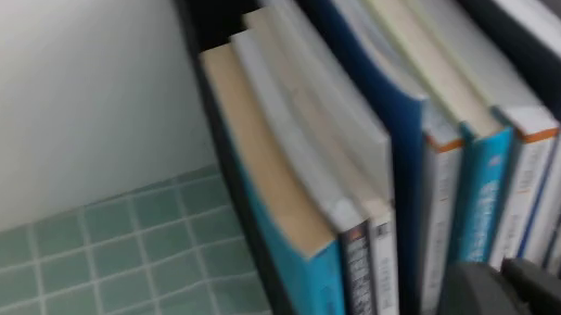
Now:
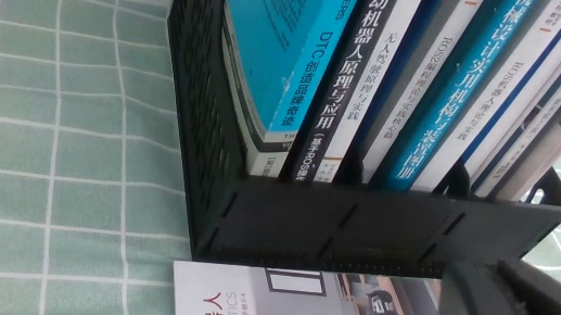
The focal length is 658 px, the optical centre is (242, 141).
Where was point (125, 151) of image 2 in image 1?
out of view
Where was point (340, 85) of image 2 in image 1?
[361, 302]
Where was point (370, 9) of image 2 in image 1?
[354, 261]
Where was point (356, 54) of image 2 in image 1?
[362, 283]
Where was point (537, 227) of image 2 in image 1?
out of view
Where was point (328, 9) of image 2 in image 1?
[317, 280]
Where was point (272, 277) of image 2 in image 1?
out of view
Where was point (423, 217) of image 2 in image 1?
out of view
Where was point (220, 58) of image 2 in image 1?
[267, 253]
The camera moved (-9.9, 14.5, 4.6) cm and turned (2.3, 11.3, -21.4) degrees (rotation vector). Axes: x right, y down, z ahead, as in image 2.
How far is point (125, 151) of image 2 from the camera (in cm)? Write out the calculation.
Same point in image 1: out of view, so can't triangulate
Depth by eye ≈ 50.3 cm
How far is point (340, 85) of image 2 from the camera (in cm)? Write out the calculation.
Same point in image 1: (361, 302)
Lens distortion: small
With the camera's turn undone = (361, 302) rotated by (-2.3, -11.3, 21.4) degrees = (162, 337)
Shift in y = 337 - 85 = 252 px
Pixels from centre = 337 - 141 = 196 px
Depth = (focal length · move down - pixels from centre · move ahead) / shift = (658 · 14.5 - 196 · 4.6) / 252 = (9541 - 901.6) / 252 = 8639.4 / 252 = 34.3 cm
